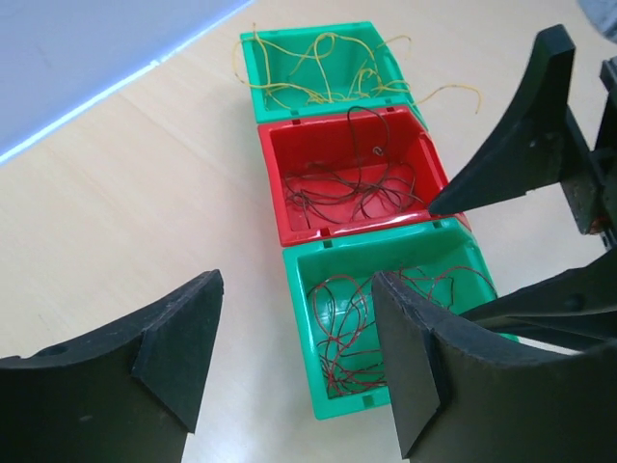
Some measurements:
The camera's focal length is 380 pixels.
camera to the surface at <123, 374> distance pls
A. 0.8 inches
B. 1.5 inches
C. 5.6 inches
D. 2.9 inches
D
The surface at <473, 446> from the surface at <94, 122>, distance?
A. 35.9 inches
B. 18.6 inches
B
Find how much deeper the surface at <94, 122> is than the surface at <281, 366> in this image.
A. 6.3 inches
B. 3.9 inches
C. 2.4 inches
B
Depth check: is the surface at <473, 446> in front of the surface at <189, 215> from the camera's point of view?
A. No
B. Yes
B
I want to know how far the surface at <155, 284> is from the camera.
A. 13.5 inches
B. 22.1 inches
A
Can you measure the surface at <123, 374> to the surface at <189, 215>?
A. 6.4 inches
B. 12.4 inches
B
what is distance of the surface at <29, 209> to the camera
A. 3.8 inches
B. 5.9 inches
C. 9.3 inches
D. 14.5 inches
D
